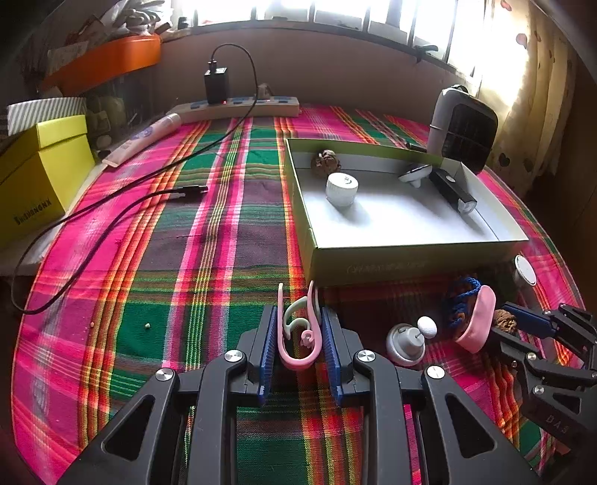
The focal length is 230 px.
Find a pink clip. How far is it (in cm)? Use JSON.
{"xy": [309, 337], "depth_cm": 11.2}
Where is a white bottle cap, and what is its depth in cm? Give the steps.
Pixel: (340, 187)
Opposite edges: (326, 186), (356, 193)
Size in pixels = √((356 - 326)² + (193 - 186)²) = 31 px
Physical size ≈ 2.6 cm
Distance = focal length × physical size / size in pixels = 230 × 2.6 / 31 = 19.3 cm
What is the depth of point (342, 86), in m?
0.455
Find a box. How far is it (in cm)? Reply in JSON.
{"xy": [399, 231], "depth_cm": 18.2}
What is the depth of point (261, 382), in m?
0.071
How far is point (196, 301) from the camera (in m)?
0.129
